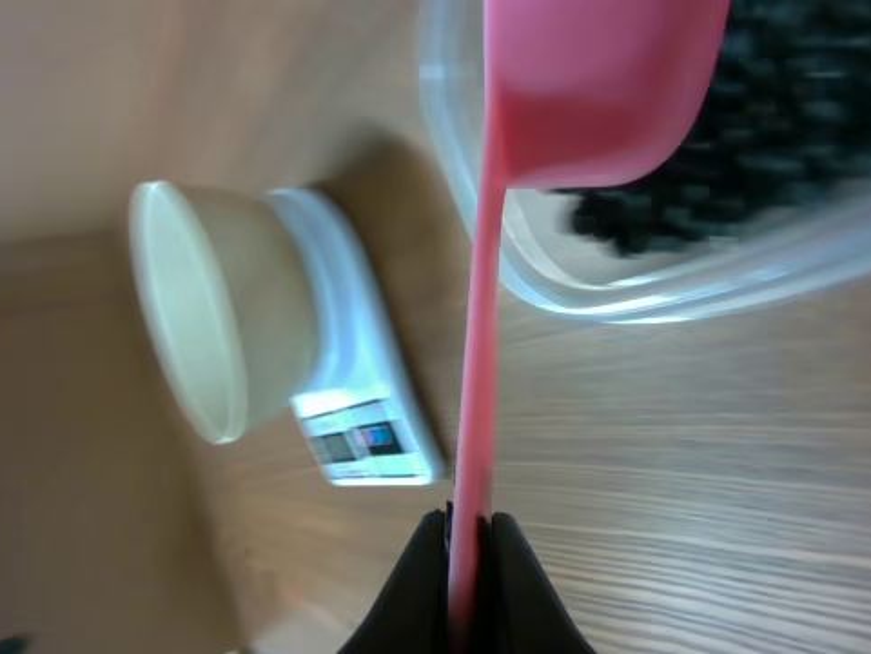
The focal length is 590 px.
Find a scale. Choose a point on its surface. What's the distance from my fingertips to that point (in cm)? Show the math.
Where the fingertips would meet: pixel (470, 542), depth ~ 9.5 cm
Scale: pixel (354, 406), depth ~ 40.1 cm
Ahead = object depth - fingertip depth = 40.1 - 9.5 = 30.6 cm
Right of the fingertips ~ -7.9 cm
Down from the fingertips ~ 2.0 cm
Straight-line distance = sqrt(ahead**2 + right**2 + down**2) = sqrt(30.6**2 + (-7.9)**2 + 2.0**2) = 31.7 cm
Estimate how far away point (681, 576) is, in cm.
25.3
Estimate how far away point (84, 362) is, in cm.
98.6
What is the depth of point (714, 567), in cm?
23.9
